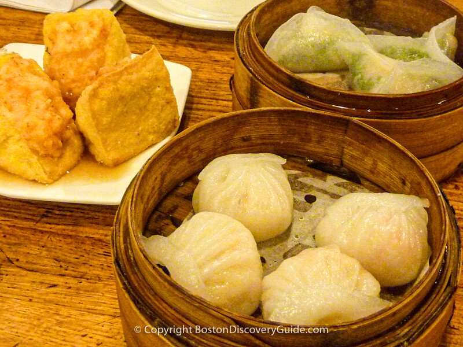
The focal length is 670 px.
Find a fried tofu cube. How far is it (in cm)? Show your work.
Location: (81, 48)
Opposite edges: (58, 80), (109, 10)
Size in pixels = √((109 − 58)² + (80 − 10)²) = 87 px
Physical size ≈ 4.9 cm
Depth = focal length × physical size / size in pixels = 670 × 4.9 / 87 = 37.7 cm
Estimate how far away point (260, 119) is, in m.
0.31
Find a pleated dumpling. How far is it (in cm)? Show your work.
Location: (320, 290)
Opposite edges: (263, 291), (379, 287)
Size in pixels = √((379 − 263)² + (291 − 287)²) = 116 px
Physical size ≈ 4.5 cm
Depth = focal length × physical size / size in pixels = 670 × 4.5 / 116 = 26.0 cm
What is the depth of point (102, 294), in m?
0.32
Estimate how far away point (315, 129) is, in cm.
31.1
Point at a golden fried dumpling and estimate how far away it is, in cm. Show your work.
Location: (127, 109)
Opposite edges: (92, 154), (163, 61)
Size in pixels = √((163 − 92)² + (154 − 61)²) = 117 px
Physical size ≈ 6.3 cm
Depth = focal length × physical size / size in pixels = 670 × 6.3 / 117 = 36.1 cm
